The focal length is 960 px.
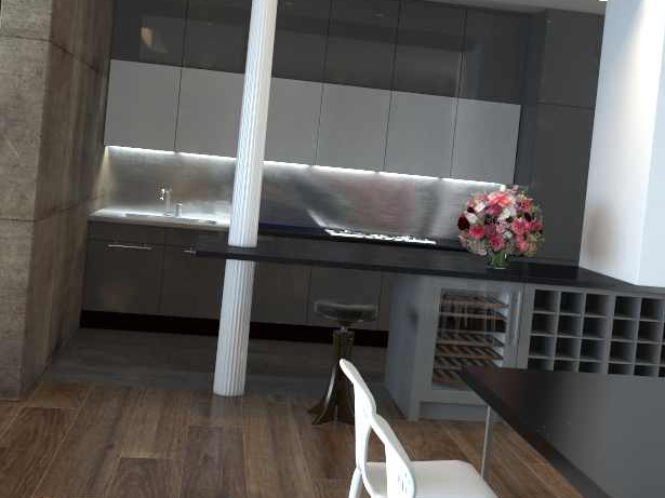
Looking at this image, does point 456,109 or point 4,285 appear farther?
point 456,109

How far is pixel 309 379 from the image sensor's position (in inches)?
264

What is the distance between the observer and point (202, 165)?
8.53m

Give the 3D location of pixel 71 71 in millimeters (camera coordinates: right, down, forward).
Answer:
(-1670, -1140, 6194)

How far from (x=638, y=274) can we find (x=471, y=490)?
3.04m

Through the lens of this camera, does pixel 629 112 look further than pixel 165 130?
No

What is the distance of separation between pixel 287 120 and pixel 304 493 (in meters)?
4.37

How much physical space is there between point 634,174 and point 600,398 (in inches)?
111

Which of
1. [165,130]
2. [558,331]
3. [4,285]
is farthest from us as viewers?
[165,130]

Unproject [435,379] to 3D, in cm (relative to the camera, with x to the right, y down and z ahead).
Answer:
(63, 79, 586)

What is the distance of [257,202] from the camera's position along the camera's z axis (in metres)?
6.02

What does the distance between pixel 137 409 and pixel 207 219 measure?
305 centimetres

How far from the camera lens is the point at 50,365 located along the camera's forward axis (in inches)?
254

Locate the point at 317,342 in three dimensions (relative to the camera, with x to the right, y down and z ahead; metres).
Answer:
(-0.12, 0.78, 8.06)

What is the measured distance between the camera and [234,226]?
6002mm

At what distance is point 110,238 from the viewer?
7.73m

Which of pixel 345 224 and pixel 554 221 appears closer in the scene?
pixel 554 221

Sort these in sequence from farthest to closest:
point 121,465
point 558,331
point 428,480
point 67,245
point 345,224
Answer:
point 345,224 > point 67,245 > point 558,331 > point 121,465 > point 428,480

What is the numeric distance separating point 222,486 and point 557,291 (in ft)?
8.35

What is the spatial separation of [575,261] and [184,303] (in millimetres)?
3325

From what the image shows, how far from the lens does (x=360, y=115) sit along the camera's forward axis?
8.27m

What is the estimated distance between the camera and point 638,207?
5.94 meters

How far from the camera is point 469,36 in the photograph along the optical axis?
327 inches
